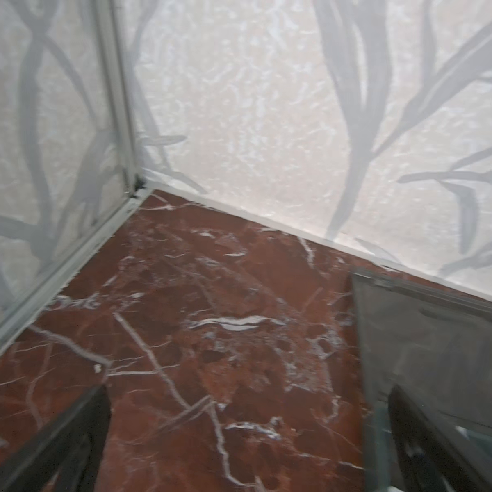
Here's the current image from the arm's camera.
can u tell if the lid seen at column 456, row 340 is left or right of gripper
Right

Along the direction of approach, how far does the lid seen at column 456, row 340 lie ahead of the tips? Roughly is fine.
About 9 in

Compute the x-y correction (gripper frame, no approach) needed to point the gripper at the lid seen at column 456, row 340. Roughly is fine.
Right: 11 in; down: 8 in

